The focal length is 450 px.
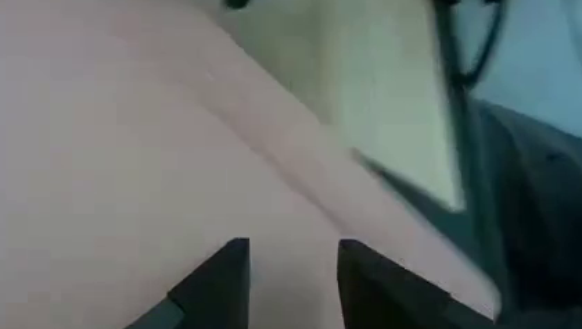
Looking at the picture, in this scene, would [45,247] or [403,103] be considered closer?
[45,247]

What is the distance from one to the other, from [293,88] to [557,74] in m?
2.14

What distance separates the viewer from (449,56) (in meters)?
0.24

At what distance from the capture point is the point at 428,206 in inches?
7.35

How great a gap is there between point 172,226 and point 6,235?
0.116 feet

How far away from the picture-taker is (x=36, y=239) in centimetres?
9.0

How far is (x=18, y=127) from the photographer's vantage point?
97 mm

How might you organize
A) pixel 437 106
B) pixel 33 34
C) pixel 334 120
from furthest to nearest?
1. pixel 437 106
2. pixel 334 120
3. pixel 33 34

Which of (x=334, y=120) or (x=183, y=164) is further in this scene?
(x=334, y=120)

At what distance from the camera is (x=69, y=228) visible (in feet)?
0.31

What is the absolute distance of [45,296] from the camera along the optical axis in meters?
0.09

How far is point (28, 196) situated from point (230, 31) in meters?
0.10

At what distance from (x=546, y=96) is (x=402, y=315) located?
205.8 centimetres

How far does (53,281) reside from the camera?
0.293ft

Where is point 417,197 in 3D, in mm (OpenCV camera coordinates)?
(51, 14, 185)

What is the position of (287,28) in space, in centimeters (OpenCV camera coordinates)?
(-0.2, -5.5, 18.5)

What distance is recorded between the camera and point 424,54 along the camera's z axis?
0.23 meters

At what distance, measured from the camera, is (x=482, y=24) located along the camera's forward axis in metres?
0.26

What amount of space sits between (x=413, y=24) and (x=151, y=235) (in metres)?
0.18

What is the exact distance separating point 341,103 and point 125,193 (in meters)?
0.10

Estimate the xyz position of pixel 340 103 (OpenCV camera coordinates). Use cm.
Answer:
(1.9, -2.4, 18.3)

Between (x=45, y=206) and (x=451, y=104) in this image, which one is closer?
(x=45, y=206)

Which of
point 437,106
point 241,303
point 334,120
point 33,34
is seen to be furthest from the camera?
point 437,106
